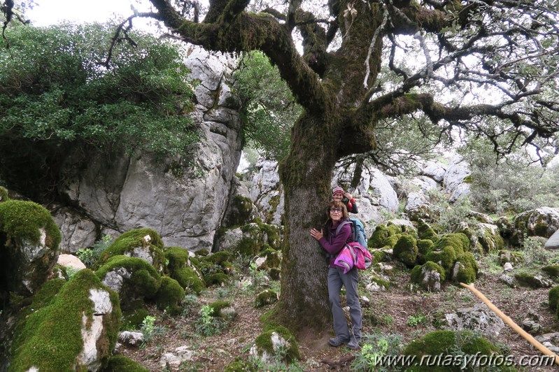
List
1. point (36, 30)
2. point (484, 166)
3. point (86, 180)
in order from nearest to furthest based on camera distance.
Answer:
point (36, 30), point (86, 180), point (484, 166)

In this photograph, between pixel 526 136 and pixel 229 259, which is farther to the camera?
pixel 229 259

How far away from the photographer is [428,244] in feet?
31.8

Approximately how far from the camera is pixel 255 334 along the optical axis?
17.0 feet

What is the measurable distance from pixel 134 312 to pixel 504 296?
327 inches

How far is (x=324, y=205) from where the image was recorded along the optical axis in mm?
5324

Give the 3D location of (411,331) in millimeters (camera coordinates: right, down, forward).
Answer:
(2350, 2593, 5148)

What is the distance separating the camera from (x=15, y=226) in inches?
145

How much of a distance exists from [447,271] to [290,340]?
587 cm

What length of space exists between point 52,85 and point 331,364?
1156cm

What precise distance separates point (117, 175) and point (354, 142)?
9919 millimetres

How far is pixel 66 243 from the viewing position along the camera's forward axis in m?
10.4

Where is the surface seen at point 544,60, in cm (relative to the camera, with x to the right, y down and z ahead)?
(374, -177, 409)

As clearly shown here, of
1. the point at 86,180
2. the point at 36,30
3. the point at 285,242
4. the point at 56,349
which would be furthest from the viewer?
the point at 86,180

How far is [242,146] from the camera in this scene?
1571 centimetres

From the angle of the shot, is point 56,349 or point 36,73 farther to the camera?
point 36,73

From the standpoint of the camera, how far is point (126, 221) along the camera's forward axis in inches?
446

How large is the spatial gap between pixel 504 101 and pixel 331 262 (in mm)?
4725

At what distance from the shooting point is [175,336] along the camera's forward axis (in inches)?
203

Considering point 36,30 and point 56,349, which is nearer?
point 56,349

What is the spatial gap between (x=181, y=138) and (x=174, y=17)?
7.15 m

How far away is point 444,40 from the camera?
19.0ft

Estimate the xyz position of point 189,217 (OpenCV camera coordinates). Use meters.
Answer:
(-3.69, 1.27, 11.84)
